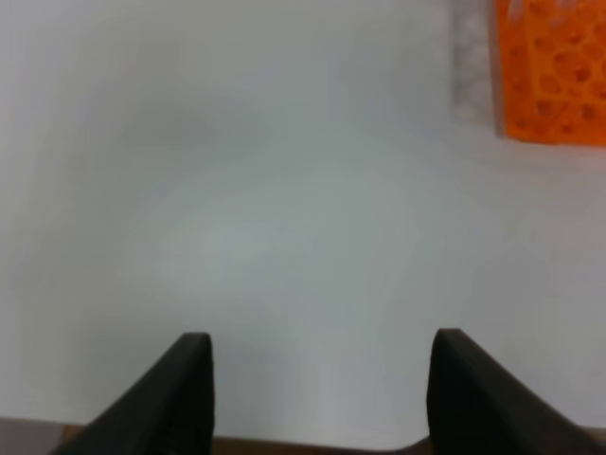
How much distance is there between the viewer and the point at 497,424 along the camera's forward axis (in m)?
0.088

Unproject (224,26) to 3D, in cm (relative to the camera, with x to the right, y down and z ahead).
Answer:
(-5.3, -13.0, 37.0)

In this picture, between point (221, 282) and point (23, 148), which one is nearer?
point (221, 282)

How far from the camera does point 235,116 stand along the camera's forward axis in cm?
35.0

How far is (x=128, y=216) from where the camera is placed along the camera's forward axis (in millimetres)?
325

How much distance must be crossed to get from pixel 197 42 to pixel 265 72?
0.048m

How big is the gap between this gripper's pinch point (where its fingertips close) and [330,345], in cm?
18.5

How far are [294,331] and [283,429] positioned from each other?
4.9 cm

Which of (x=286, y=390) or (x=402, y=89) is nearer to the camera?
(x=286, y=390)

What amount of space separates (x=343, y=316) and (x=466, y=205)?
0.100 meters

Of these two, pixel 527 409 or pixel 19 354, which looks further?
pixel 19 354

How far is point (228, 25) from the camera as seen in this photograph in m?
0.370

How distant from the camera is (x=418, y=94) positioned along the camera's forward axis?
363mm

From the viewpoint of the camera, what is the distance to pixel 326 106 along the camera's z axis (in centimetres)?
35.6

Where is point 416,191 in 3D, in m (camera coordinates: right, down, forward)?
(0.064, -0.023, 0.341)

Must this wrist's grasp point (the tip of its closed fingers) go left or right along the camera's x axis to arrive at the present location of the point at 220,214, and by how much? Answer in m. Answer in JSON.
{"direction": "left", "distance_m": 0.053}

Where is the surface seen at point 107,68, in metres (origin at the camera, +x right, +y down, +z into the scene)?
(-0.123, -0.099, 0.356)

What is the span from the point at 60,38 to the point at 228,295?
197 millimetres

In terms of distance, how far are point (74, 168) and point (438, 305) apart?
0.221 meters

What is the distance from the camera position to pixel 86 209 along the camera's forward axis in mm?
326

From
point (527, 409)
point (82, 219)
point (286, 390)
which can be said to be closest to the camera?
point (527, 409)

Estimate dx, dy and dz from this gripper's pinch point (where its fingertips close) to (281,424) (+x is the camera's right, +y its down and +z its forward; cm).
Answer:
(-1.7, 6.8, 16.8)

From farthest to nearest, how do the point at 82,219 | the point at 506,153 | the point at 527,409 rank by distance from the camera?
the point at 506,153 → the point at 82,219 → the point at 527,409

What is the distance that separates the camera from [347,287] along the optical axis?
1.040 feet

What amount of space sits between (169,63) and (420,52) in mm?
159

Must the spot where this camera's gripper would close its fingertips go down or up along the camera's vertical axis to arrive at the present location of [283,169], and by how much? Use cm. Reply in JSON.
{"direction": "up", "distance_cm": 6.6}

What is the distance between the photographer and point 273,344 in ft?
0.999
